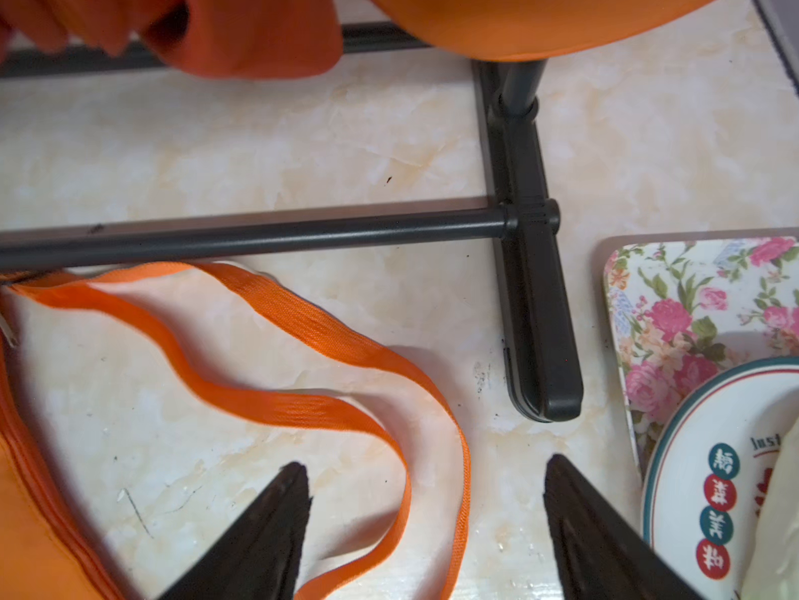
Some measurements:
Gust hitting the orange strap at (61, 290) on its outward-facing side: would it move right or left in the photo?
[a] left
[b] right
[b] right

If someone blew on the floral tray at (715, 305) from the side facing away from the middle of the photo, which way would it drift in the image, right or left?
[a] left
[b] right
[a] left

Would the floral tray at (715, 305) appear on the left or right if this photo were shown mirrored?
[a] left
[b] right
[a] left

